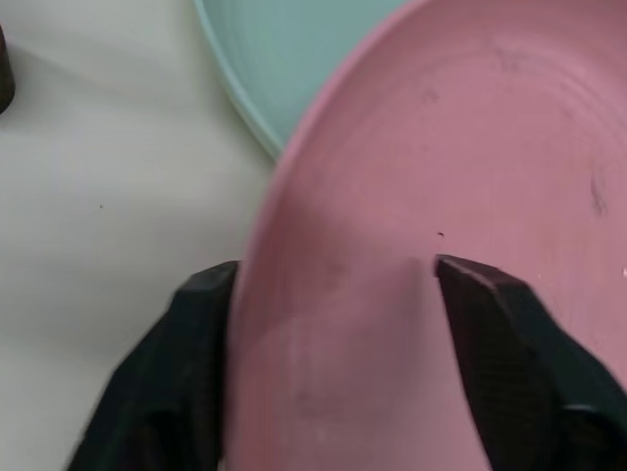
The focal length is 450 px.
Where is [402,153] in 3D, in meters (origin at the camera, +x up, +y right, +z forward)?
(0.021, 0.022, 0.113)

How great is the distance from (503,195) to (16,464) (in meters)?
0.14

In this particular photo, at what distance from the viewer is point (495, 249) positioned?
0.421 ft

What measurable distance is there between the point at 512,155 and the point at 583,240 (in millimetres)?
38

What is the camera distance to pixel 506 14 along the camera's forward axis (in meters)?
0.12

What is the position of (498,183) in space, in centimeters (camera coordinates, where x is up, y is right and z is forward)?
(1.5, 5.2, 12.9)

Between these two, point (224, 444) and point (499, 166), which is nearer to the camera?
point (224, 444)

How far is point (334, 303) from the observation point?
0.10 meters

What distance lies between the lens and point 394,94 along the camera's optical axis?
0.11 m

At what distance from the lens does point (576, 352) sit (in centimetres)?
6.8

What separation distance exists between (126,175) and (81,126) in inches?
0.74

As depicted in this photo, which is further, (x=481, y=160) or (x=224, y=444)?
(x=481, y=160)

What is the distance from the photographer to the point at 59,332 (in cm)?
10.9

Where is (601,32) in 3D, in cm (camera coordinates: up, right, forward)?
(6.1, 8.6, 13.5)

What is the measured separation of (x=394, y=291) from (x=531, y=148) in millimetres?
65

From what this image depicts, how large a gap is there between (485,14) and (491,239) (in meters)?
0.06

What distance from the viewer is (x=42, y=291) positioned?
11.0 centimetres

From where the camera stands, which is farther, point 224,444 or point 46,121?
point 46,121

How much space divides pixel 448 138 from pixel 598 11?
0.06 m

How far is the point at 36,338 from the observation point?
0.352ft

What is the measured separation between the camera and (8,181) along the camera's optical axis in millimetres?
113
